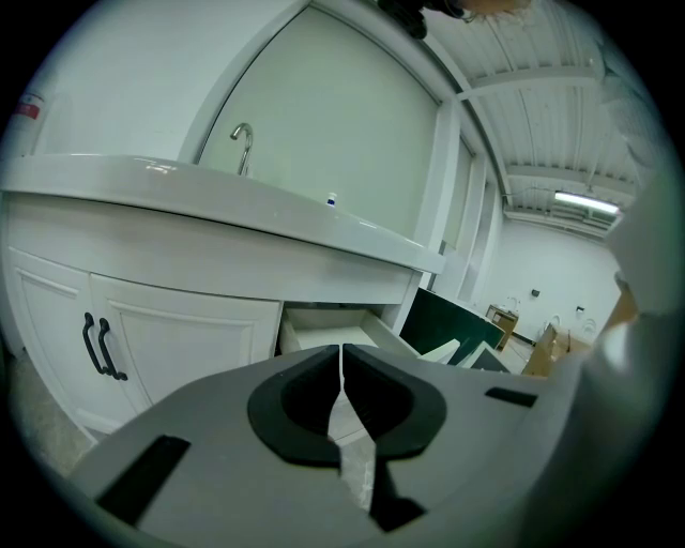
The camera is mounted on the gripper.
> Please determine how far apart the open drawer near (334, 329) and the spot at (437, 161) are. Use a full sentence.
In the real scene, the open drawer near (334, 329) and the spot at (437, 161) are separated by 165.9 cm, point to point.
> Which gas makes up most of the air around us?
Nitrogen makes up most of the air around us.
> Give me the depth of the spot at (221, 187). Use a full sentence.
Seen from the camera, the spot at (221, 187) lies at a depth of 12.3 cm.
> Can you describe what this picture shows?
A fisheye view from behind a gripper shows a white counter with cabinets below it in a large room with a white ribbed ceiling.
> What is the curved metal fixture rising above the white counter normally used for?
It is a faucet, normally used to supply running water for washing or filling things.
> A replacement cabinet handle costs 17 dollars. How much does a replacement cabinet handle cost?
A replacement cabinet handle costs 17 dollars.
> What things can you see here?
Gripper, counter, faucet, cabinet doors, black handles, drawer, ceiling light
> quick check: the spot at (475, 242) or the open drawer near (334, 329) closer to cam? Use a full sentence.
Of the two, the spot at (475, 242) and the open drawer near (334, 329), the one nearest the camera is the open drawer near (334, 329).
